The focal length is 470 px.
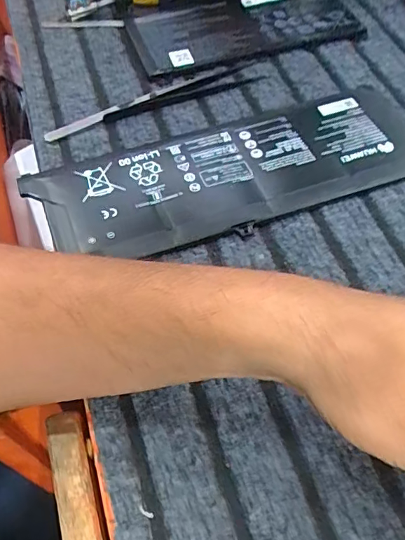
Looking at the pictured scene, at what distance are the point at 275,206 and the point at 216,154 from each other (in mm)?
57

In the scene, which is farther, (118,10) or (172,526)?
(118,10)

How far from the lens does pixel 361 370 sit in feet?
0.54

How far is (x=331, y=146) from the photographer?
334mm

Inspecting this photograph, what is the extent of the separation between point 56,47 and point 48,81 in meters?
0.04

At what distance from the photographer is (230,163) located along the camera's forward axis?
32.1 cm

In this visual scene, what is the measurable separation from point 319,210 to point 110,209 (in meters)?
0.13

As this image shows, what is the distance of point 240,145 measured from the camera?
332mm

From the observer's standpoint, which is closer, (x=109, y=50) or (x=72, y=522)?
(x=72, y=522)

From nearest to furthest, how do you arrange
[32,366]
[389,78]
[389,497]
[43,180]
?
[32,366] → [389,497] → [43,180] → [389,78]

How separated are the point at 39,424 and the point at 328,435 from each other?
0.565 feet

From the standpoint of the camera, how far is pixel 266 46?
0.39 meters

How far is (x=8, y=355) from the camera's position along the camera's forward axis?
0.616ft

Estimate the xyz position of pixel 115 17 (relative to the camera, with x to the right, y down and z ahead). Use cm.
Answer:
(-7.6, -22.0, 41.9)

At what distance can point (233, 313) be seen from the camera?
17.3 cm

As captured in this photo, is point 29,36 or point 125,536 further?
point 29,36

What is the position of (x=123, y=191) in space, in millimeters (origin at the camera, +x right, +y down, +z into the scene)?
(-51, -51, 307)

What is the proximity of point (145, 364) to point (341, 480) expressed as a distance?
112 millimetres

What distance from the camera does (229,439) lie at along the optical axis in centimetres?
22.6

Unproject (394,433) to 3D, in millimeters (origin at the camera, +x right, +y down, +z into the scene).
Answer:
(64, 55, 162)

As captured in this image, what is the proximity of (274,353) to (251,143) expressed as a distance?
201 mm

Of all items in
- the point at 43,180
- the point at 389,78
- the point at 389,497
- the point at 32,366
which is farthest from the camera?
the point at 389,78

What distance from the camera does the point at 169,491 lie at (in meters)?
0.21
